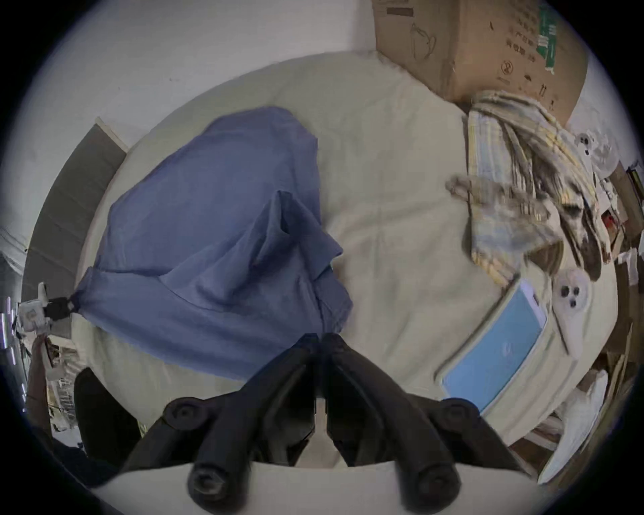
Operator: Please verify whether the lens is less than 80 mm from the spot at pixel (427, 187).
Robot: No
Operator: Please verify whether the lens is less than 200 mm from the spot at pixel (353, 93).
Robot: No
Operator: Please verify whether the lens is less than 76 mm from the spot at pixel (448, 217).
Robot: No
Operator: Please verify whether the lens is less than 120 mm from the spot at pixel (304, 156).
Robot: No
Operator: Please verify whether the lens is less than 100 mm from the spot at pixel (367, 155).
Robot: No
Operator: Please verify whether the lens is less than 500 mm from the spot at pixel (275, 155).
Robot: Yes
